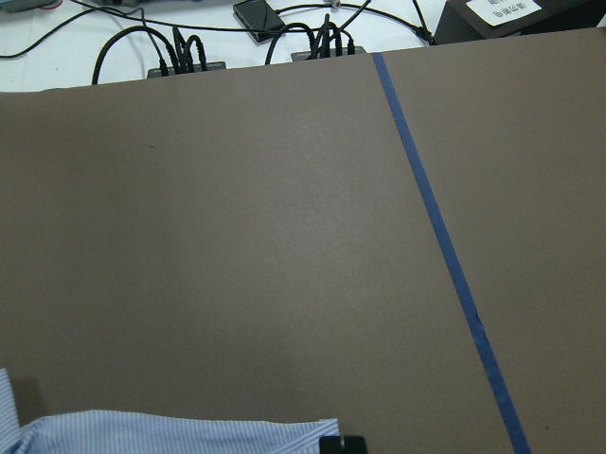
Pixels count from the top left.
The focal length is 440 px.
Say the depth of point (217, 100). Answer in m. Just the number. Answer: 0.392
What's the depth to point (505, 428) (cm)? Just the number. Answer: 27.2
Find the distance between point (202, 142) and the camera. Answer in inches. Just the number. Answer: 14.6
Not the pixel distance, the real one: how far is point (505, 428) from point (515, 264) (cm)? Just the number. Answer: 11.6
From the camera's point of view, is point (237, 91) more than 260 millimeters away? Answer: yes
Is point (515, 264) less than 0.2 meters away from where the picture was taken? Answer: no
